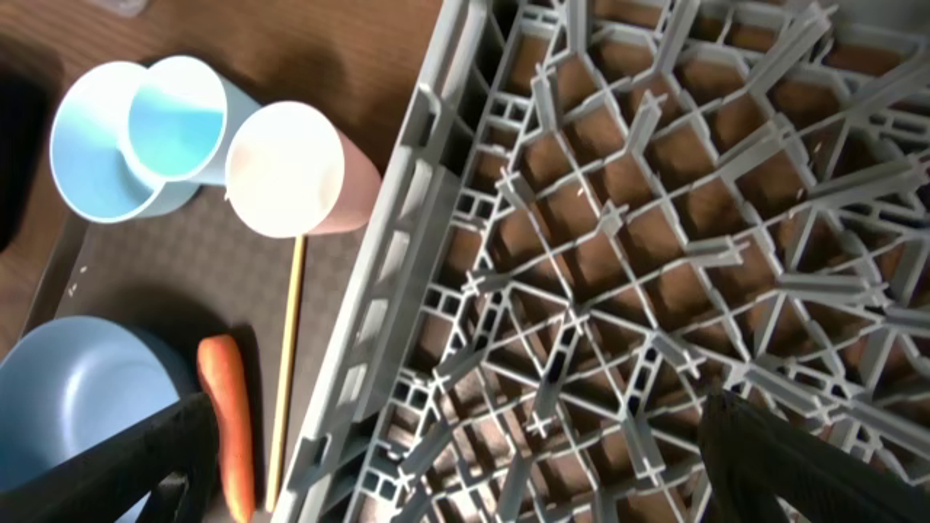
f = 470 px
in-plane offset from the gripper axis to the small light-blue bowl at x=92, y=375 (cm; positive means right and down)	[-31, 18]
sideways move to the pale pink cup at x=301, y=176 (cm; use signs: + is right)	-11
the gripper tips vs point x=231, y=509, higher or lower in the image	higher
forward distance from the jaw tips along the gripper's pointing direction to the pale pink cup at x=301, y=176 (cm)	24
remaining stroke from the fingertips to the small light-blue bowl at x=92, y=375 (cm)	24
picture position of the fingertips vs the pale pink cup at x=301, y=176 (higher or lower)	lower
